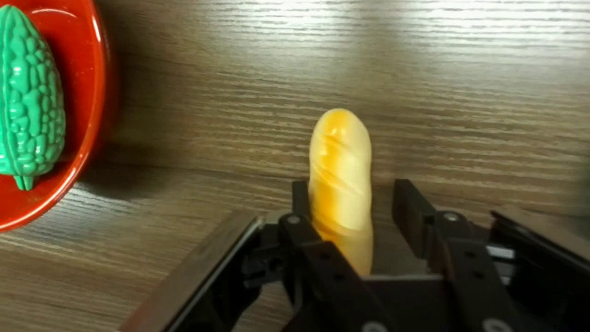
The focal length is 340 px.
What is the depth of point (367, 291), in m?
0.082
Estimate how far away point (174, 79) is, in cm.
19.8
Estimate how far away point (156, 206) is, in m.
0.209
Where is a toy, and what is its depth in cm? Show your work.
Location: (340, 171)
Opposite edges: (308, 193), (371, 191)
Apparent size = √((371 - 308)² + (193 - 191)²) = 63 px
True size ≈ 3.0 cm
Depth = focal length · true size / apparent size = 340 · 3.0 / 63 = 16.2 cm
